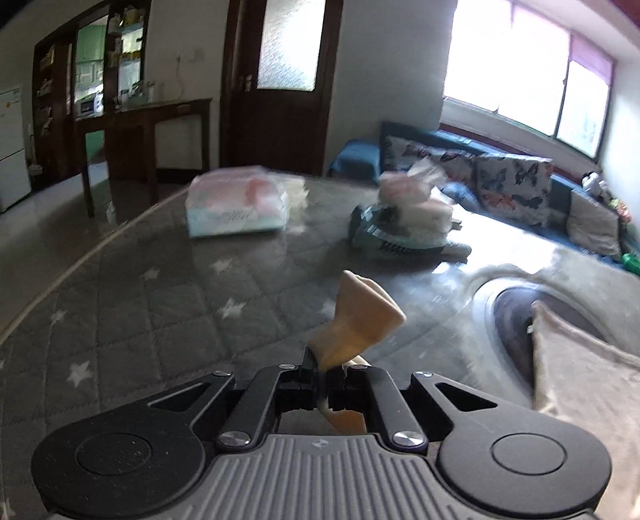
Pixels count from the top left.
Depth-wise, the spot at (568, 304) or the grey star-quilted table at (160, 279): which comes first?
grey star-quilted table at (160, 279)
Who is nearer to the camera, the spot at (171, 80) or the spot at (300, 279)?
spot at (300, 279)
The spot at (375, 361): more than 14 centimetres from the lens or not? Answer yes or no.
Yes.
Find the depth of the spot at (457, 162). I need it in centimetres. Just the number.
168.8
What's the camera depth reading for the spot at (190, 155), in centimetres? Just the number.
218.8
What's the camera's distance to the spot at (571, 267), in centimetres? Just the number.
43.1
